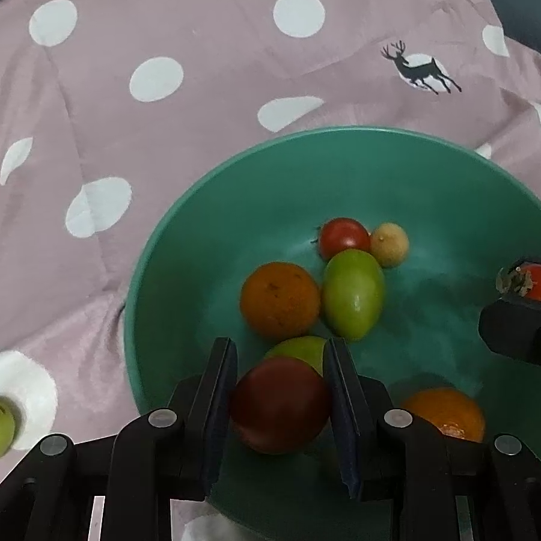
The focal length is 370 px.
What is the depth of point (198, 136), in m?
0.340
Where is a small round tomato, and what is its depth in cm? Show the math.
Position in the image: (342, 234)
Edges: (317, 242), (368, 232)
Span in pixels = √((368 − 317)² + (242 − 232)²) = 52 px
Real span ≈ 3.2 cm
Distance from the camera = focal length × real span ÷ span in pixels = 370 × 3.2 ÷ 52 = 22.8 cm
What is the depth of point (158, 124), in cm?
35.9
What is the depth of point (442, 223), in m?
0.218
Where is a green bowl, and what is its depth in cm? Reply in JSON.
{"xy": [469, 220], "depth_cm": 20.2}
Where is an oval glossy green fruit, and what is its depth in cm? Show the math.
Position in the image: (352, 291)
Edges: (321, 292), (383, 298)
Span in pixels = √((383 − 321)² + (298 − 292)²) = 62 px
Real span ≈ 3.3 cm
Distance from the camera = focal length × real span ÷ span in pixels = 370 × 3.3 ÷ 62 = 19.7 cm
